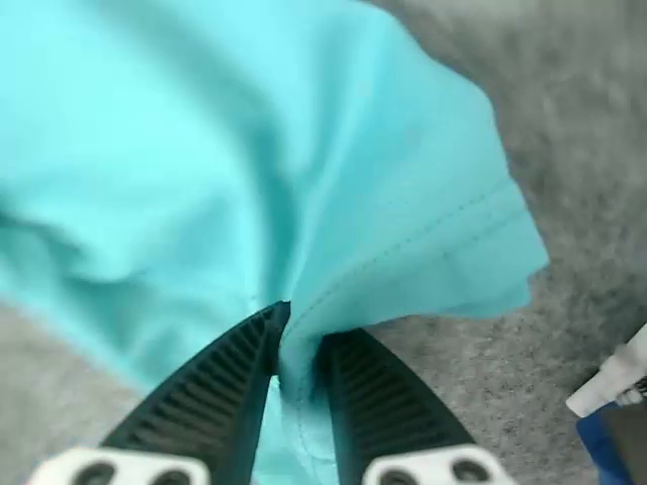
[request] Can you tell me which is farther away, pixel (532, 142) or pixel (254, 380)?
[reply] pixel (532, 142)
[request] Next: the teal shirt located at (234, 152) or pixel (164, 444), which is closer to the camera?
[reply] pixel (164, 444)
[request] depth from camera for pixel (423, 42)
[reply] 12.7 centimeters
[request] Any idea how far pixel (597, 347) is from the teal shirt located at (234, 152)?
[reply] 15.0 centimeters
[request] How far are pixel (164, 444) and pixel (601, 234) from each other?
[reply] 14.6 centimeters
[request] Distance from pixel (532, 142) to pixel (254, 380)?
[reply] 10.8 centimeters
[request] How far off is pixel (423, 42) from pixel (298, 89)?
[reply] 3.7 centimeters
